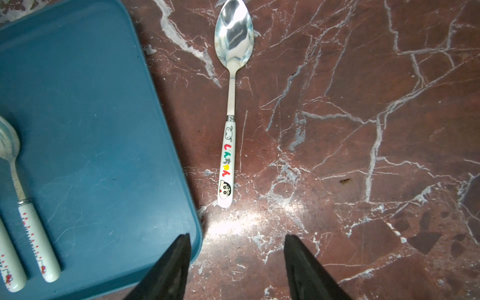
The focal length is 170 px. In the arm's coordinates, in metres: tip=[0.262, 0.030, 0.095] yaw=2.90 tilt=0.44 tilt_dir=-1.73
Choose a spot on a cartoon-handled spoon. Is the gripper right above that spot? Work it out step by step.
Cartoon-handled spoon: at (234, 28)
Where the gripper would land: (240, 196)
Gap right in the image ~ -0.007 m
Gap up in the image ~ 0.148 m
Image right, in the arm's axes = (cos(yaw), sin(yaw)) = (cos(2.90), sin(2.90)) = (-0.971, 0.239)
Image up, in the arm's axes = (-sin(yaw), cos(yaw)) = (-0.239, -0.971)
Move = gap right * image right + gap up * image up = -0.007 * (-0.971, 0.239) + 0.148 * (-0.239, -0.971) = (-0.029, -0.145) m
New position = tip + move = (0.262, 0.030) + (-0.029, -0.145) = (0.233, -0.115) m
Length of the move = sqrt((-0.029)**2 + (-0.145)**2) = 0.148 m
Lined up (within 0.02 m)? 0.148 >= 0.02, so no
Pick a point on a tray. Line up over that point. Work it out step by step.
Tray: at (102, 177)
Where the gripper would land: (240, 196)
Gap right in the image ~ -0.146 m
Gap up in the image ~ 0.019 m
Image right, in the arm's axes = (cos(yaw), sin(yaw)) = (cos(2.90), sin(2.90)) = (-0.971, 0.239)
Image up, in the arm's axes = (-sin(yaw), cos(yaw)) = (-0.239, -0.971)
Move = gap right * image right + gap up * image up = -0.146 * (-0.971, 0.239) + 0.019 * (-0.239, -0.971) = (0.137, -0.053) m
New position = tip + move = (0.262, 0.030) + (0.137, -0.053) = (0.399, -0.023) m
Length of the move = sqrt(0.137**2 + (-0.053)**2) = 0.147 m
Lined up before the move (within 0.02 m)? 0.147 >= 0.02, so no
